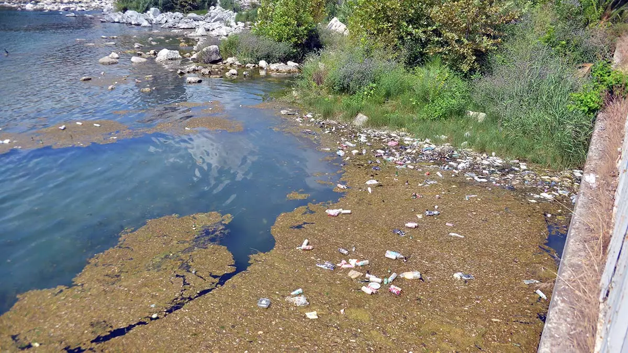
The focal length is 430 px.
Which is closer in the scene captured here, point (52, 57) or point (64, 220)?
point (64, 220)

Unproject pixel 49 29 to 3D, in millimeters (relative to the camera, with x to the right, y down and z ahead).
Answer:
(-15470, -8616, 24984)

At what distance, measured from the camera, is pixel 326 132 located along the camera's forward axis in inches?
373

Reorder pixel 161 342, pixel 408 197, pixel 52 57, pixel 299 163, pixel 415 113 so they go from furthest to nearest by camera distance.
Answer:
pixel 52 57 → pixel 415 113 → pixel 299 163 → pixel 408 197 → pixel 161 342

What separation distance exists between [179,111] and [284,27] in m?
8.18

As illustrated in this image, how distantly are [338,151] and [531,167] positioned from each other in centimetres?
344

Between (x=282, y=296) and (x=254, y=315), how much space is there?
0.38m

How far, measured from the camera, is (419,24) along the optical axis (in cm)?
1158

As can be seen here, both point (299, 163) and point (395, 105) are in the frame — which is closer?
point (299, 163)

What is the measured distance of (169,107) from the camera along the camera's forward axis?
11.0m

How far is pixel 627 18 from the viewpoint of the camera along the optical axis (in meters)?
11.9

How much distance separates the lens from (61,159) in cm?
757

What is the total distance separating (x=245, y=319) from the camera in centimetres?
386

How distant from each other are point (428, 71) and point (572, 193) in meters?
4.99

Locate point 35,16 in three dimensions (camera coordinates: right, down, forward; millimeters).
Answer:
(-20280, -11654, 31031)

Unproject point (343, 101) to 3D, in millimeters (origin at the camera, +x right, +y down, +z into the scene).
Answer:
(715, -1854, 10492)

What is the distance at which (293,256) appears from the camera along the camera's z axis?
4.92m

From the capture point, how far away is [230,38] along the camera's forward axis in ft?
58.2

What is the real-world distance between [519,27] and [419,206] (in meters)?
7.62

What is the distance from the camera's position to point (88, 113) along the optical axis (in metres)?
10.2

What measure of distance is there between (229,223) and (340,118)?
5.22m

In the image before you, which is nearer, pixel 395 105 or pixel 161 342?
pixel 161 342

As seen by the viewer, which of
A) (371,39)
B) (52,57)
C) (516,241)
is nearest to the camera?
(516,241)
